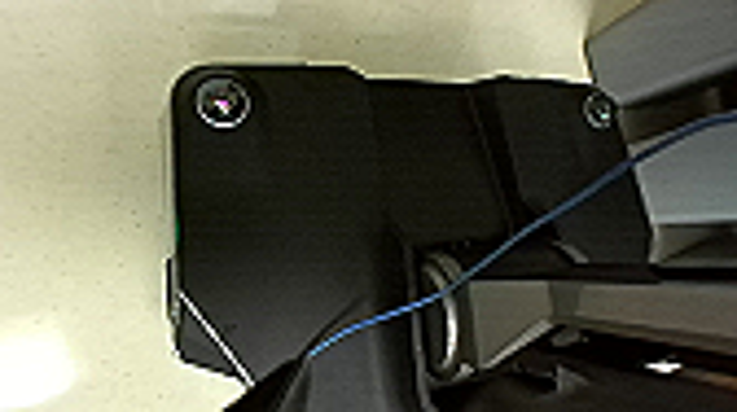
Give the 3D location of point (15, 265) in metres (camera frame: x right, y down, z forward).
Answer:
(-0.531, 0.090, 0.594)

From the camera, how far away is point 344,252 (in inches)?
17.03

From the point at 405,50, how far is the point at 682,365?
76.7 centimetres

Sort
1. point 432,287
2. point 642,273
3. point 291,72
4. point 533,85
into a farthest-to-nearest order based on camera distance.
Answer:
1. point 533,85
2. point 291,72
3. point 432,287
4. point 642,273

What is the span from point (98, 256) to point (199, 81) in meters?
0.379

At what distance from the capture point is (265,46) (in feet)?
2.477

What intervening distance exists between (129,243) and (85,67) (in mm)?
303

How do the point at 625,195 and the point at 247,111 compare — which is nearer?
the point at 247,111

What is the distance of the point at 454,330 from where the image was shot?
362mm

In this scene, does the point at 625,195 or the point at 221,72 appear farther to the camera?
the point at 625,195

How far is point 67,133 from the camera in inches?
25.17

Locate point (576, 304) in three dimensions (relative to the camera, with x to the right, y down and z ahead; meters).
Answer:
(0.147, 0.070, 0.279)

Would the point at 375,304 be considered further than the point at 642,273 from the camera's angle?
Yes

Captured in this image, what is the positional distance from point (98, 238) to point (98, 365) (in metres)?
0.196

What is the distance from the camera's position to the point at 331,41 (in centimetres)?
80.2

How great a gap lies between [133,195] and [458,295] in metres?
0.562

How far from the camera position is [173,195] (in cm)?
41.0

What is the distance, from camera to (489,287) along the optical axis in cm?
33.4

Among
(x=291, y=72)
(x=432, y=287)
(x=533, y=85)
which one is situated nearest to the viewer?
(x=432, y=287)

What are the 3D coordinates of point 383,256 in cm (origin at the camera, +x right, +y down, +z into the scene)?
(1.7, 5.6, 43.7)

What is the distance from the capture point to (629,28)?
0.931 m

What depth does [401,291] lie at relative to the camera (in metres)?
0.426

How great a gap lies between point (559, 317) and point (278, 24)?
28.36 inches
